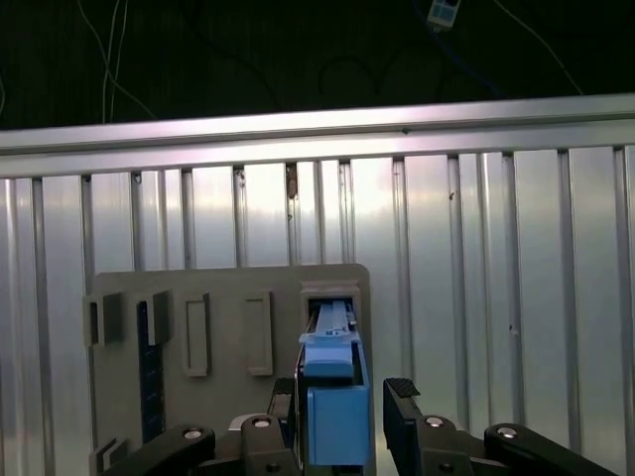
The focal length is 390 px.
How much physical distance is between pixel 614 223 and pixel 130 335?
36.4 cm

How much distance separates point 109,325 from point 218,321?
7.5 centimetres

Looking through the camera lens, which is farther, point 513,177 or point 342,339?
point 513,177

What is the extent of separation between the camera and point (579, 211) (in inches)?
11.18

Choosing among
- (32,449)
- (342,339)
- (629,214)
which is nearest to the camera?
(342,339)

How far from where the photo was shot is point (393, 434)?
0.133 metres

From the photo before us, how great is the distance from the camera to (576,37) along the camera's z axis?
109.1 cm

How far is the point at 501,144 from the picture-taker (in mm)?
286

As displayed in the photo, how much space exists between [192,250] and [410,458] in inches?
8.98

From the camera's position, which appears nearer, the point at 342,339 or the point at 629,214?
the point at 342,339

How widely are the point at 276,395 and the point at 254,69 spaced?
45.09 inches

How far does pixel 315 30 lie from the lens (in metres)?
1.116

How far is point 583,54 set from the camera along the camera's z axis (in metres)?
1.091

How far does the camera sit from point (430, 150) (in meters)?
0.289

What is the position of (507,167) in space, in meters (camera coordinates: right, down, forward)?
(0.142, -0.057, 0.289)

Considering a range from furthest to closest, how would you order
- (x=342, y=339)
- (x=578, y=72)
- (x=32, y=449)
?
(x=578, y=72)
(x=32, y=449)
(x=342, y=339)

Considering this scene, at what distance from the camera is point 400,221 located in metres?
0.293

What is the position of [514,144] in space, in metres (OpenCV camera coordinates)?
(0.145, -0.073, 0.285)

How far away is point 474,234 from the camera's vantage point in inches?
11.34

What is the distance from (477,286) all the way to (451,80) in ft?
3.231

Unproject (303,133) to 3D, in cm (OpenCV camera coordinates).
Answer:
(-0.9, -8.3, 29.4)

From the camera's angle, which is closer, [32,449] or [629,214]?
[629,214]

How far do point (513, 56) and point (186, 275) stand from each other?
117.5cm
